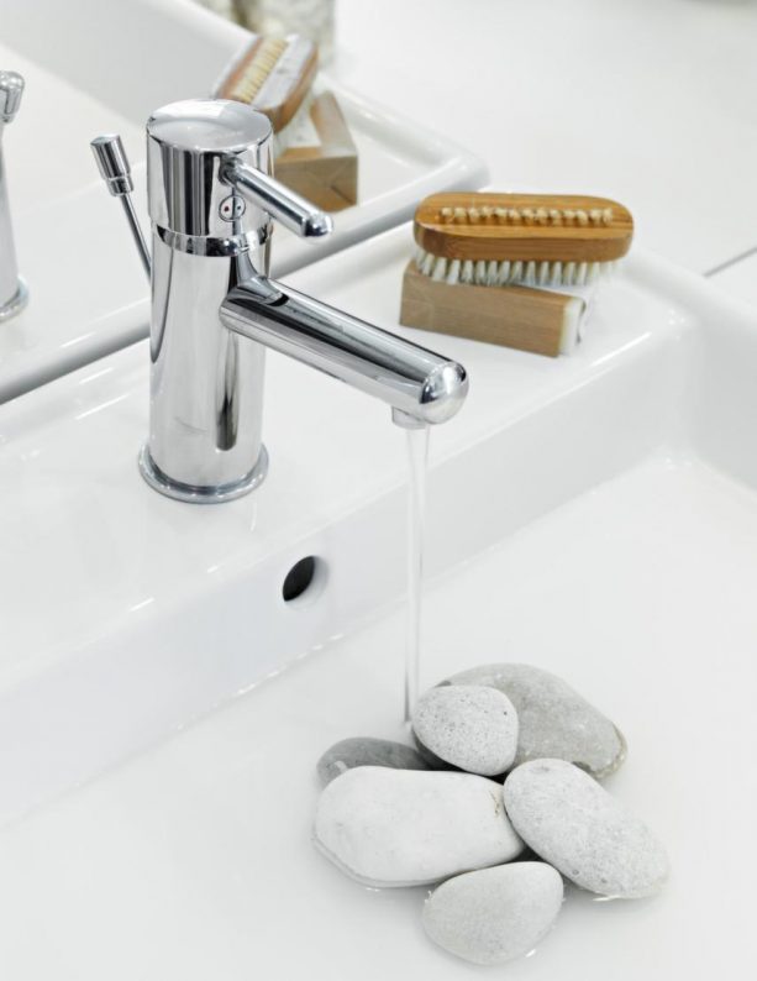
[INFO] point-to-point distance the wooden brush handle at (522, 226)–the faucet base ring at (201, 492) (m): 0.18
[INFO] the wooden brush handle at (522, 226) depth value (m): 0.89
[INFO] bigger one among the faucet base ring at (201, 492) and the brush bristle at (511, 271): brush bristle
